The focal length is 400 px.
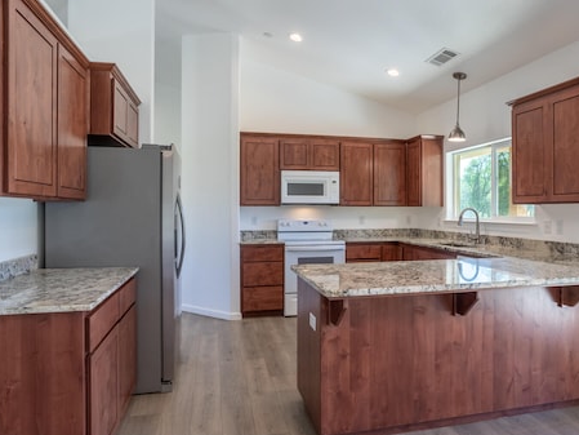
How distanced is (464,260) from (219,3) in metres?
3.34

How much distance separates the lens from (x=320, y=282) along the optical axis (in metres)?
2.05

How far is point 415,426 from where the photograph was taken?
2.28 m

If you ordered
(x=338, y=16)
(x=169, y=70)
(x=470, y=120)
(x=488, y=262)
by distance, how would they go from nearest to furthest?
(x=488, y=262), (x=338, y=16), (x=470, y=120), (x=169, y=70)

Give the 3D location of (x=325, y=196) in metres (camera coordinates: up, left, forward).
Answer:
(0.27, -0.48, 5.25)

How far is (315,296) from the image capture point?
2.23 m

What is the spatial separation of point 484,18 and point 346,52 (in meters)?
1.63

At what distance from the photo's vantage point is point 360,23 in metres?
3.63

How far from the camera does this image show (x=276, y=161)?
5156 millimetres

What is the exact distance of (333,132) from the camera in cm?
570

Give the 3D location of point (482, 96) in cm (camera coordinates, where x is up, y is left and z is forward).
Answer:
(134, -214, 428)

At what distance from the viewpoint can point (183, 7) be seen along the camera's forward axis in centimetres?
421

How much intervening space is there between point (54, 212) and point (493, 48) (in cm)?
373

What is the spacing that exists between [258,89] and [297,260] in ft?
7.87

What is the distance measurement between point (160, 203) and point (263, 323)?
2.29 m

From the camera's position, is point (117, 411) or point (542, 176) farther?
point (542, 176)

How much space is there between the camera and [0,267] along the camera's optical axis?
2263mm

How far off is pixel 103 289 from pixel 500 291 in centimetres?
219

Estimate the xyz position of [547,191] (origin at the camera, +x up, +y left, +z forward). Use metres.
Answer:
(0.20, -1.99, 2.97)

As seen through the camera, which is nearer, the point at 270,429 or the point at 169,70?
the point at 270,429

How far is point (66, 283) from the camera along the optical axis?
222 cm

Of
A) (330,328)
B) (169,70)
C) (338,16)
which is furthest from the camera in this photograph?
(169,70)
